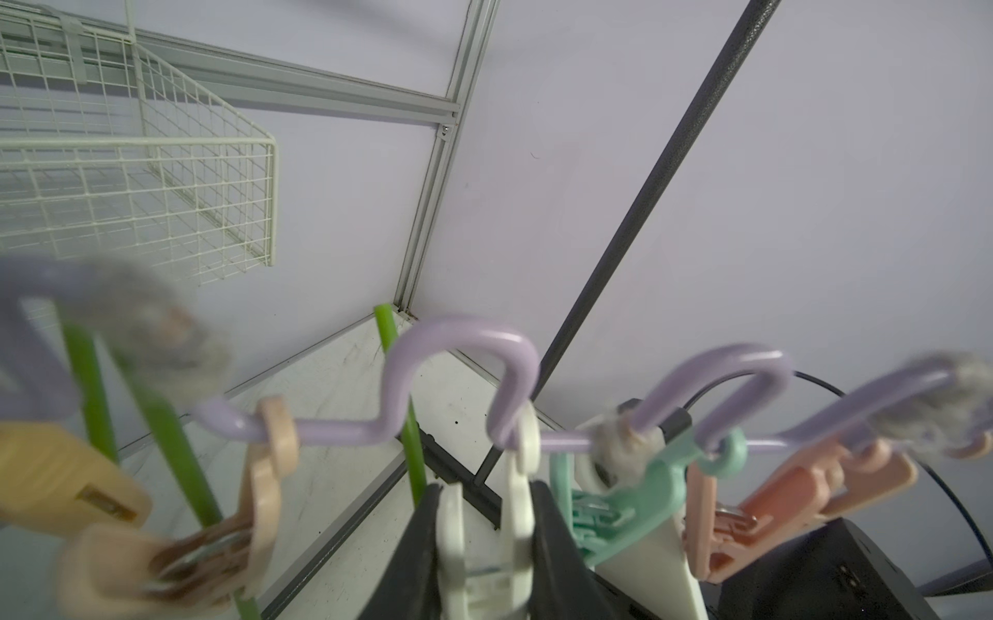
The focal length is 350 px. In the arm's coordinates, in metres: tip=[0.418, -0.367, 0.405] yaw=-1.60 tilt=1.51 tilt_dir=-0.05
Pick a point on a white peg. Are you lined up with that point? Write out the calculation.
White peg: pixel (518, 471)
Spot straight below the gripper: (488, 502)
Gap right in the image ≈ 0.001 m
Gap up in the image ≈ -0.002 m
Image right, in the arm's axes = (cos(yaw), sin(yaw)) = (cos(-1.60), sin(-1.60)) = (-0.029, -1.000)
Image up, in the arm's axes = (-sin(yaw), cos(yaw)) = (1.000, -0.029)
Move = gap right × image right + gap up × image up = 0.001 × (-0.029, -1.000) + (-0.002) × (1.000, -0.029) = (-0.002, -0.001) m
Target = tip + move = (0.418, -0.367) + (-0.002, -0.001) = (0.416, -0.368) m
Length of the move = √((-0.002)² + (-0.001)²) = 0.002 m
Lined up (within 0.02 m)? 0.002 < 0.02, so yes
